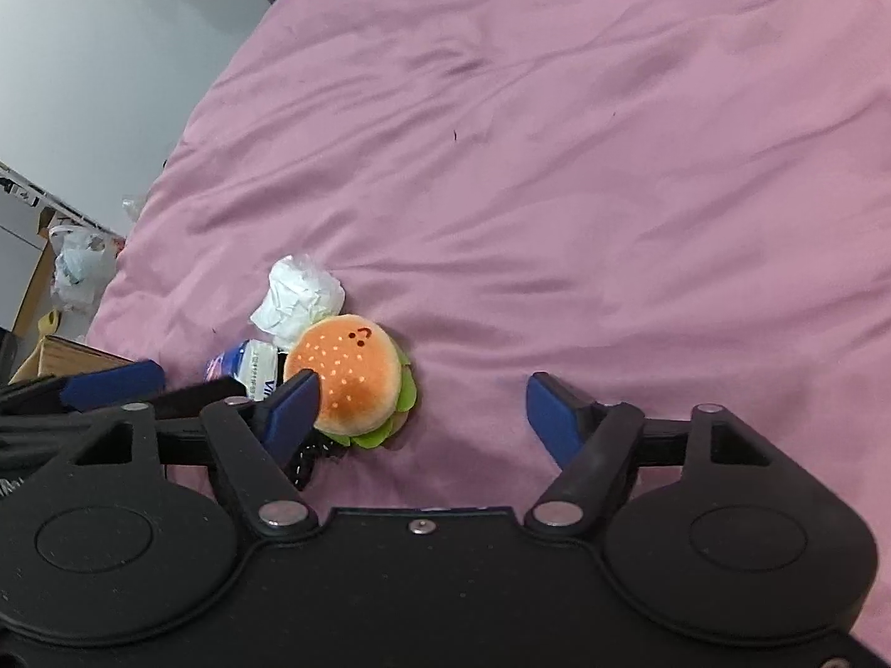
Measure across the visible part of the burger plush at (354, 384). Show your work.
True size ~ 5.6 cm
Edge pixels: (310, 326), (392, 433)
Size in pixels = sqrt((392 - 310)**2 + (433 - 326)**2) = 135 px
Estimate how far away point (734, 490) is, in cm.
5.4
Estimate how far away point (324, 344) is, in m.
0.184
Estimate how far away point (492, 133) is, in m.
0.230
